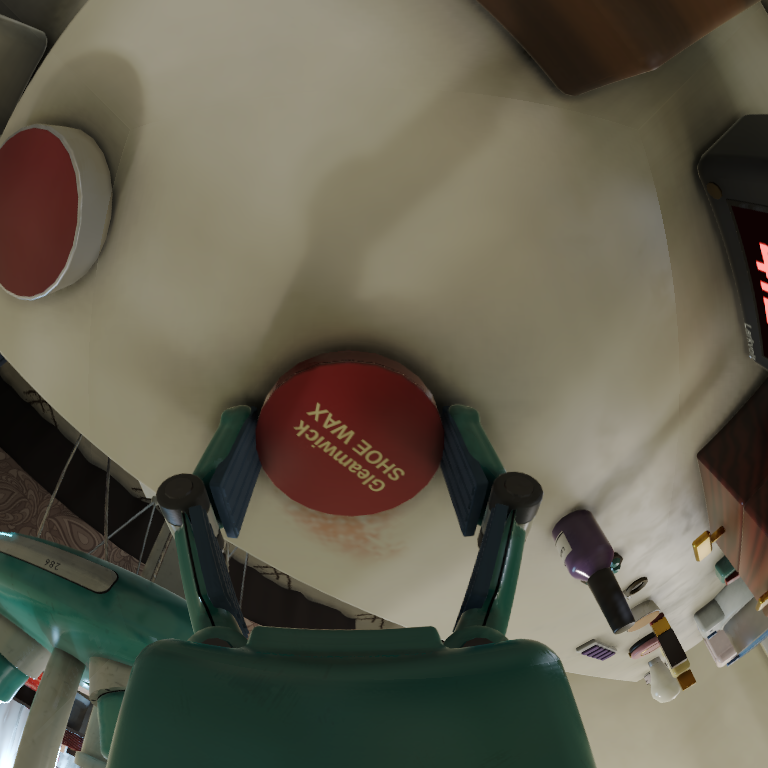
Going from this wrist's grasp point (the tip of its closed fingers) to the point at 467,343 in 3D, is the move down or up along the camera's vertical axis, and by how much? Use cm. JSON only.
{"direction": "up", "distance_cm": 3.8}

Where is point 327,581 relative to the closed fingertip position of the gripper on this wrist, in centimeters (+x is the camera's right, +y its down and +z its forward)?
(-2.0, 9.0, 6.0)

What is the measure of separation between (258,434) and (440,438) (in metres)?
0.065

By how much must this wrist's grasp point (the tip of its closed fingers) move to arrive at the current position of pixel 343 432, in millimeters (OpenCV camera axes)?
(-2, -6, -4)

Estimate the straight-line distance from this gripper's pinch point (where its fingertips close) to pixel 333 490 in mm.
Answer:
22

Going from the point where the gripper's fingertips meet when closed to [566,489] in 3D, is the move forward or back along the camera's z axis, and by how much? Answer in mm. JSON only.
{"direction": "forward", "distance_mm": 39}

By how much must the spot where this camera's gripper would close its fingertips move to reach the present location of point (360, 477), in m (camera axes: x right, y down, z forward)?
(0.003, 0.012, 0.006)

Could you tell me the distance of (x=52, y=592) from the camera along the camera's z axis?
239 millimetres

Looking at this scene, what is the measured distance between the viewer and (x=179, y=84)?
8.3 centimetres

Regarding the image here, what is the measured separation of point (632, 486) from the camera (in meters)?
0.178

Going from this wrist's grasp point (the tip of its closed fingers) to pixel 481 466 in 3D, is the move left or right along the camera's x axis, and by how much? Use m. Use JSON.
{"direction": "right", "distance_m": 0.042}

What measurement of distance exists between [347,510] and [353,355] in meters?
0.066

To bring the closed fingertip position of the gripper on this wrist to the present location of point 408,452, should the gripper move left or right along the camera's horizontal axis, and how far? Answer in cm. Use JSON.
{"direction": "right", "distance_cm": 2.1}

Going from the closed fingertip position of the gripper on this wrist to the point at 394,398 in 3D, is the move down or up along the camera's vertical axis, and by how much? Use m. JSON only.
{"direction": "up", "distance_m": 0.018}

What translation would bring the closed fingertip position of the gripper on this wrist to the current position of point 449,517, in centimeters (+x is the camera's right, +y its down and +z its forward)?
(4.4, 4.2, 4.0)

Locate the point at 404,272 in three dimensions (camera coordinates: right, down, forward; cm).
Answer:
(0.7, -3.7, 12.0)

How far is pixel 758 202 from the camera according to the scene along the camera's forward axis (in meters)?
0.075

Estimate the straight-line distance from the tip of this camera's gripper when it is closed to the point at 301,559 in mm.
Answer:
92

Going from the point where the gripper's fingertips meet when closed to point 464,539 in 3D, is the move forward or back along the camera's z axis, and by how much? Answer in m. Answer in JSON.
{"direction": "forward", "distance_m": 0.049}

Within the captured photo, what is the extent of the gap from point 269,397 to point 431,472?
0.067 meters
